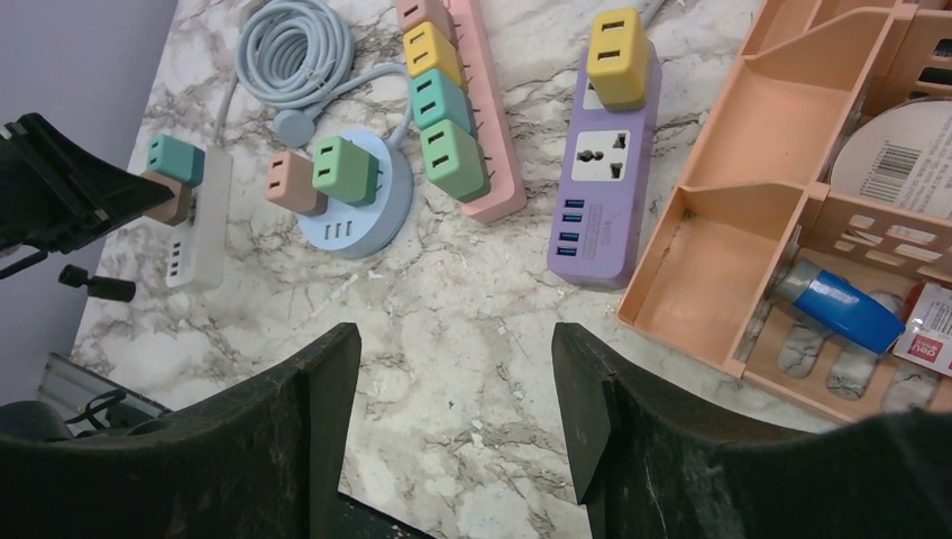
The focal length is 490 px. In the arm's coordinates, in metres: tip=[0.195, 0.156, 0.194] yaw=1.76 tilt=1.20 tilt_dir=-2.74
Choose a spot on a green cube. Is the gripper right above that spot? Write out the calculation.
Green cube: pixel (345, 163)
Where the gripper would land: (608, 370)
Offset right in the image ~ -0.165 m
Offset up in the image ~ 0.155 m
Image right, in the arm's axes = (cos(yaw), sin(yaw)) = (cos(1.76), sin(1.76)) = (-0.188, 0.982)
Image up, in the arm's axes = (-sin(yaw), cos(yaw)) = (-0.982, -0.188)
Move = offset right * image right + offset up * image up = -0.165 * (-0.188, 0.982) + 0.155 * (-0.982, -0.188) = (-0.121, -0.191) m
Target = tip + move = (0.195, 0.156) + (-0.121, -0.191) = (0.074, -0.035) m
Length of the move = sqrt((-0.121)**2 + (-0.191)**2) = 0.226 m
Lined up (within 0.02 m)? 0.226 >= 0.02, so no
